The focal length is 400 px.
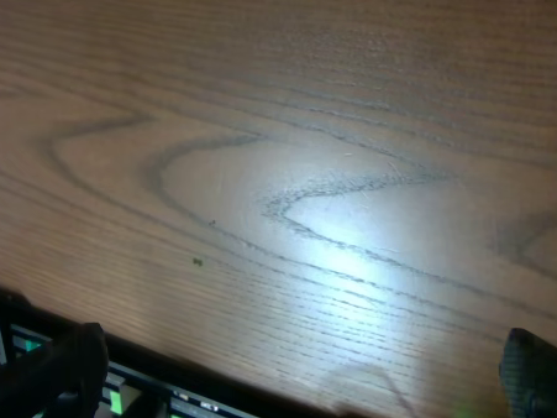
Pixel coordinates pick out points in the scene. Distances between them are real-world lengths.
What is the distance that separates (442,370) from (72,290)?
1.019 ft

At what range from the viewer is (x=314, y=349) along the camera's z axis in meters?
0.289

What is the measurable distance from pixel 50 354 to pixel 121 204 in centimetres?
24.3

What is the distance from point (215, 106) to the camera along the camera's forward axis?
0.255 metres

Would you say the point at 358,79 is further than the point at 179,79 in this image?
No

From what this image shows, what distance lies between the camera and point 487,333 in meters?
0.237

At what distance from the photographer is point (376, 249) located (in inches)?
9.69

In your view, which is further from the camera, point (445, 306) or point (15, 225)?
point (15, 225)

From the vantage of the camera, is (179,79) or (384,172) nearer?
(384,172)

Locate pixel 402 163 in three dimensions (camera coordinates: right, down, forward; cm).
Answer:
(7.0, -2.6, 22.4)

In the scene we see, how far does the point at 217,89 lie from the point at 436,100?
12.9 centimetres

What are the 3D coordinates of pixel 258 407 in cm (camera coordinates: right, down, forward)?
(-1.5, 15.6, 31.6)

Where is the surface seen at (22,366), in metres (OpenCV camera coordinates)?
(-0.046, 0.028, 0.075)

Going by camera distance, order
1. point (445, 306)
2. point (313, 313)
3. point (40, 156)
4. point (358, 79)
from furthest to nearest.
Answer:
point (40, 156) > point (313, 313) > point (445, 306) > point (358, 79)

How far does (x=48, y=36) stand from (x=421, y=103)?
0.828ft

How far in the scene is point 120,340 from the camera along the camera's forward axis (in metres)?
0.362

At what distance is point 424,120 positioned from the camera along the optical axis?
21.2 cm

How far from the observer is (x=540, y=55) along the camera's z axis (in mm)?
183

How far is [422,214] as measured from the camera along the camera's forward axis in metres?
0.228

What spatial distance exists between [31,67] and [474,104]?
11.75 inches

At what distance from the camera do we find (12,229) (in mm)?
365

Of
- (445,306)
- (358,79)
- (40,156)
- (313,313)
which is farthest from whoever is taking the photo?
(40,156)

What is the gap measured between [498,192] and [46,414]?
215 mm
